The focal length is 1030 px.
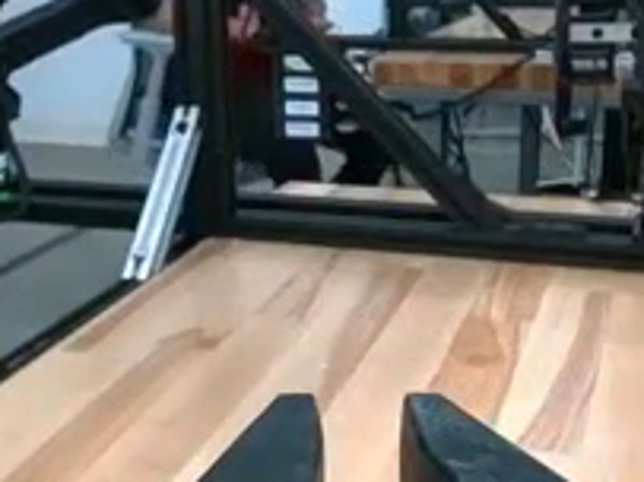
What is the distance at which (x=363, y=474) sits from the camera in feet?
1.562

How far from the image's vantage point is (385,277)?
74.7 cm

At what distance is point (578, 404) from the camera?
543 millimetres

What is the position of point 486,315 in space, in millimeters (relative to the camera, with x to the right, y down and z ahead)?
(105, 48, 667)

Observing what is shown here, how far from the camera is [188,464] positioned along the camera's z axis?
48.8 centimetres

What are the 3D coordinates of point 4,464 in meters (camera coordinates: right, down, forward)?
(-0.153, 0.108, 0.489)

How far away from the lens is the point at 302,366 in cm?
59.3

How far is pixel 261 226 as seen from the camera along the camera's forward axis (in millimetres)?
836

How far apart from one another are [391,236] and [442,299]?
113mm

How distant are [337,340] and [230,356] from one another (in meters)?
0.067

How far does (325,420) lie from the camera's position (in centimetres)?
53.0

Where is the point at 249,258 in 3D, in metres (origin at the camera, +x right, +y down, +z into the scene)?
(-0.057, 0.014, 0.794)

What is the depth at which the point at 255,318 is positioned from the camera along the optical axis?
2.186ft

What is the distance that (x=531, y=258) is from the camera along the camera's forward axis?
771 mm
